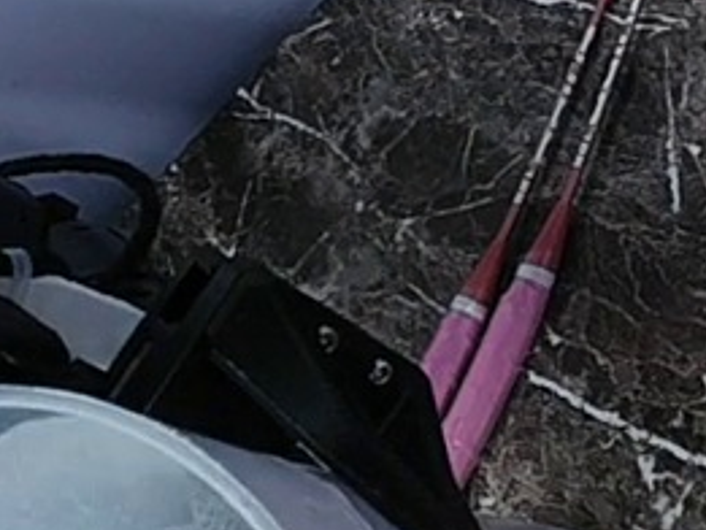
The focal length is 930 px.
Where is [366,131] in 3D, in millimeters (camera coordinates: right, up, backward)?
(10, 96, -664)

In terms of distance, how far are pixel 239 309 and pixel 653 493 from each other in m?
0.327

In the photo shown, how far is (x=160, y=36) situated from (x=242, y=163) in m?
0.133

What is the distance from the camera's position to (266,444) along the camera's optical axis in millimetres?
219

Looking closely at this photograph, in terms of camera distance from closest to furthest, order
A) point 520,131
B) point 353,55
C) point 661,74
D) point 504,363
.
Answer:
point 504,363
point 661,74
point 520,131
point 353,55

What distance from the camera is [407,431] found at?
228mm

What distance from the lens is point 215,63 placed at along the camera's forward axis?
2.580 ft

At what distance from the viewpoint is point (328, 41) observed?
2.381 ft

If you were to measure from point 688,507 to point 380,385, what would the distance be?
29.0 centimetres

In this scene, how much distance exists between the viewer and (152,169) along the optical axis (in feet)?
2.593

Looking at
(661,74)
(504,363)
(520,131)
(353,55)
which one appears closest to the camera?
(504,363)

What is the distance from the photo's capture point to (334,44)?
0.719 m

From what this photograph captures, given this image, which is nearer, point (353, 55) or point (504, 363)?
point (504, 363)

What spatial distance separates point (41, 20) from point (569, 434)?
0.490 meters

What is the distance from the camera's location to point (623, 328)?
504 millimetres

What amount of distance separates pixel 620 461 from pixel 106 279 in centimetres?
31.1

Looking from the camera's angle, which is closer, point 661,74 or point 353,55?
point 661,74

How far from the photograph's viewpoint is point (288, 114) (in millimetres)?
714

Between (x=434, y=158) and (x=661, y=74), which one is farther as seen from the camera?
(x=434, y=158)

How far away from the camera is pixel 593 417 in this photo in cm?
49.4

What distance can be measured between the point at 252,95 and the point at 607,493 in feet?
1.428

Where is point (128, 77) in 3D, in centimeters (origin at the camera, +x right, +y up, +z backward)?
(-18.8, 15.6, -74.7)

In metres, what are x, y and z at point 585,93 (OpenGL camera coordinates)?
(0.150, 0.109, -0.578)
